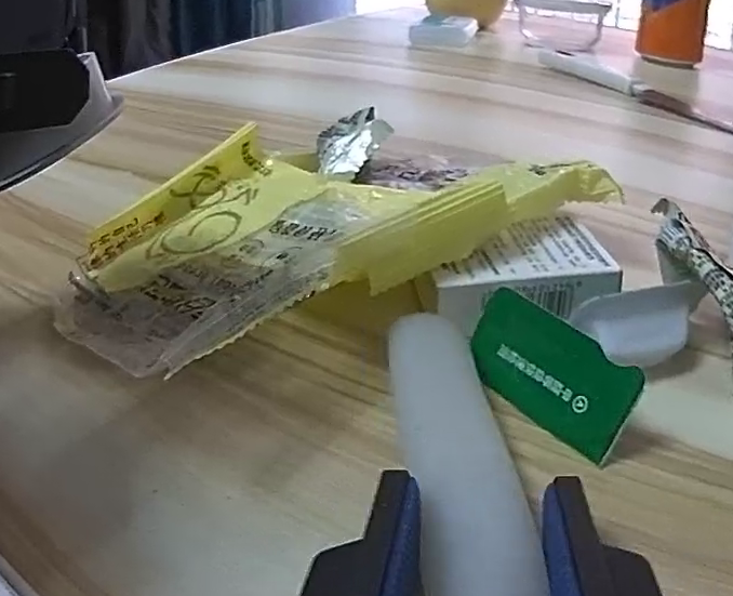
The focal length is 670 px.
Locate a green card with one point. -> (x=555, y=372)
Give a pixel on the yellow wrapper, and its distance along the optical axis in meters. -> (x=252, y=232), 0.202 meters
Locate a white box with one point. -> (x=544, y=253)
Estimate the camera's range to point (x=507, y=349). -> Roughly 0.157 meters.
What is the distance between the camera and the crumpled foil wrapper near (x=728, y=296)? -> 0.148 meters, roughly.
